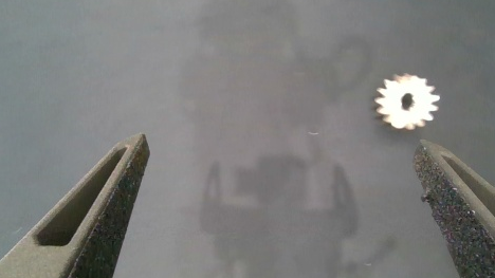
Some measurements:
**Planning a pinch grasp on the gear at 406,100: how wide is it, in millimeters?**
44 millimeters

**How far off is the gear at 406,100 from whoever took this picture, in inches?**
10.7 inches

